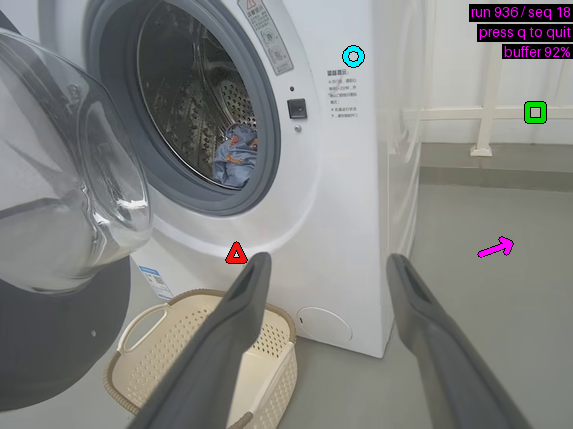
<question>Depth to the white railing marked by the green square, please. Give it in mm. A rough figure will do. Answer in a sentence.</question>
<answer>The camera sees the white railing marked by the green square at a depth of 932 millimeters.</answer>
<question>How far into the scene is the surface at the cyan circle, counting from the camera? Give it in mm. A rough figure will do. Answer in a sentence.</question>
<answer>From where the picture was taken, the surface at the cyan circle is about 281 millimeters away.</answer>
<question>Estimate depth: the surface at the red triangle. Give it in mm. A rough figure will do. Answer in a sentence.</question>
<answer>The camera sees the surface at the red triangle at a depth of 539 millimeters.</answer>
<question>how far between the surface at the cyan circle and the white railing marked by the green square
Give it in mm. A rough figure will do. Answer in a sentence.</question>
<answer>The 3D distance between the surface at the cyan circle and the white railing marked by the green square comes to 1042 millimeters.</answer>
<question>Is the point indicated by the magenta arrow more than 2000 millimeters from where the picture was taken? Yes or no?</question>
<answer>no</answer>
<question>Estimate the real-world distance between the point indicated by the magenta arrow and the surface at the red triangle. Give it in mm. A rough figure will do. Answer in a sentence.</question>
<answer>From the point indicated by the magenta arrow to the surface at the red triangle it is 721 millimeters.</answer>
